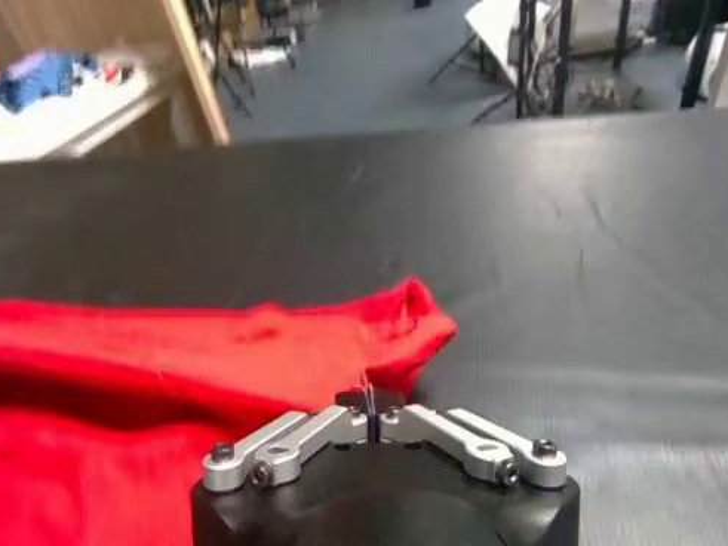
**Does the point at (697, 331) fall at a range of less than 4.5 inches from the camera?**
no

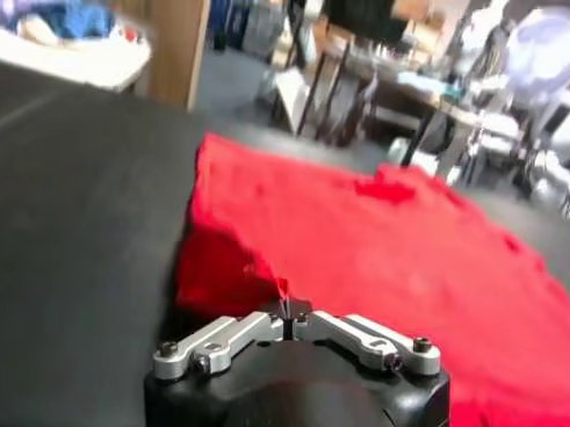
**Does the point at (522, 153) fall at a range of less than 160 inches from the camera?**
yes

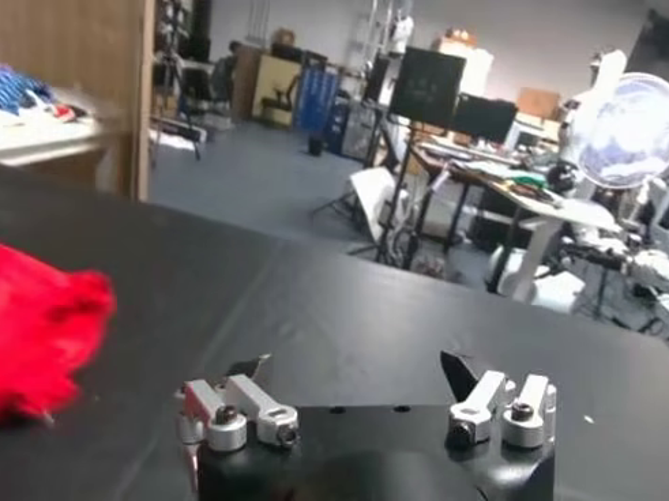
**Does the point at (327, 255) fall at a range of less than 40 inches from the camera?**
yes

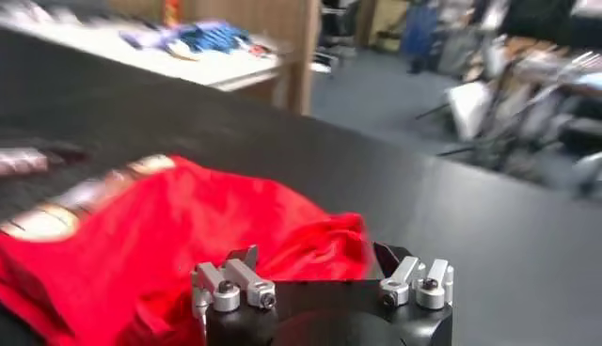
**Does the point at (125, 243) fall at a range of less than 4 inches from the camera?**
no

